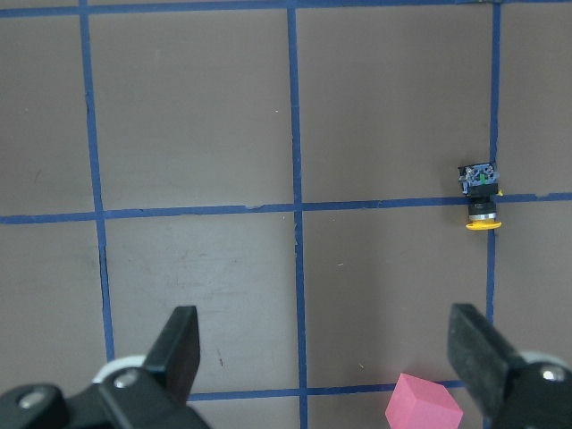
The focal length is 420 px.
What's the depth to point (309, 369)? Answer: Its depth is about 527 millimeters.
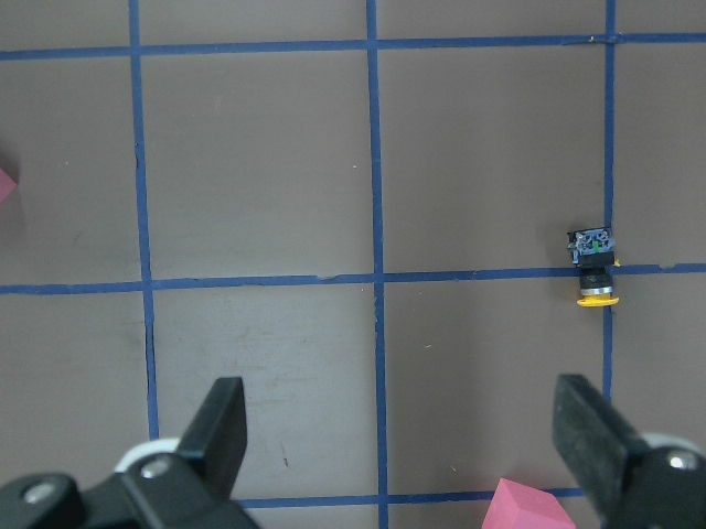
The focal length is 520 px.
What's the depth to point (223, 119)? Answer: Its depth is about 518 millimeters.
